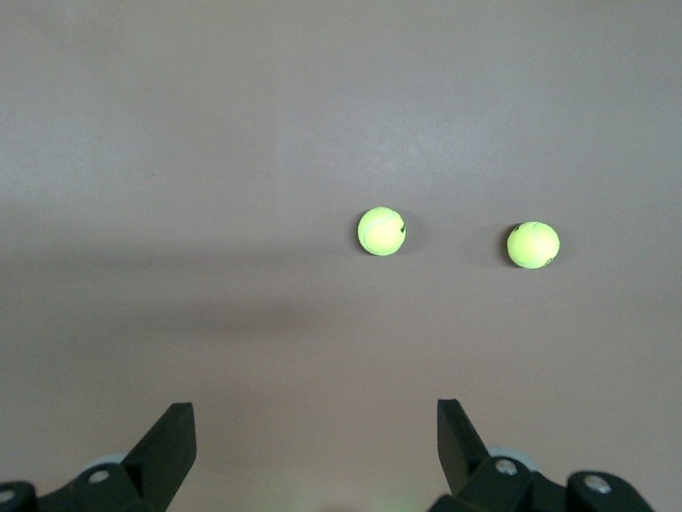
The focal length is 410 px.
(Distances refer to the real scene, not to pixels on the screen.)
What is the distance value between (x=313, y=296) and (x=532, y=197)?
355mm

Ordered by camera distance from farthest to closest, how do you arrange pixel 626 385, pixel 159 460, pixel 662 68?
pixel 626 385, pixel 662 68, pixel 159 460

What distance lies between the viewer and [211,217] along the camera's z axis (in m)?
0.611

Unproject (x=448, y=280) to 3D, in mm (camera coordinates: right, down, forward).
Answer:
(158, 34, 624)

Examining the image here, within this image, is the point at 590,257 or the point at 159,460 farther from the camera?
the point at 590,257

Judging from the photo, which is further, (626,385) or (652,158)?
(626,385)

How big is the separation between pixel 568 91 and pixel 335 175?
0.352m

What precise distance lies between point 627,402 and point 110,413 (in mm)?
830

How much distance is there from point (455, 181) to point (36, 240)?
2.075ft

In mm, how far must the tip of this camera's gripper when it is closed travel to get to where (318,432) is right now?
548

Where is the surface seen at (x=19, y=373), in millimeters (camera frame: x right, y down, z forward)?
(-515, 185, 650)

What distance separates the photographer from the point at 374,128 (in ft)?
1.935

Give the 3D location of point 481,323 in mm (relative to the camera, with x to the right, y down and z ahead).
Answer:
(212, 102, 634)

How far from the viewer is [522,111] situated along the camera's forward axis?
585 mm

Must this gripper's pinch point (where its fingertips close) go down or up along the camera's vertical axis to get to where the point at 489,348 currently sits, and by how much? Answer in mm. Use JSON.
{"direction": "down", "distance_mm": 81}

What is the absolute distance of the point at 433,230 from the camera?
2.011 ft

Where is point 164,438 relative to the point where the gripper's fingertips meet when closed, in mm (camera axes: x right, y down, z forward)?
(-44, -4, -39)

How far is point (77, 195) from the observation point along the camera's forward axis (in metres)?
0.606

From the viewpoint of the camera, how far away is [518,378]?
64.8 centimetres

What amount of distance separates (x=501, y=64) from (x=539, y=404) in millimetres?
521

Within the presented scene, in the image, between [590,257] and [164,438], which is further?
[590,257]

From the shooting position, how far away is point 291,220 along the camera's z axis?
2.004 feet

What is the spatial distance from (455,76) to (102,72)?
49.9 cm

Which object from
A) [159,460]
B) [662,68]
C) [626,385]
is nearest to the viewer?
[159,460]

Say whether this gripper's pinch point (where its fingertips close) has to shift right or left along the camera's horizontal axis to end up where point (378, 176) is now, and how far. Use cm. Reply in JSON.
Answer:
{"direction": "right", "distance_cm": 6.2}

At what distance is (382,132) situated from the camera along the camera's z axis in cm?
59.1

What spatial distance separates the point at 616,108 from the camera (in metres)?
0.584
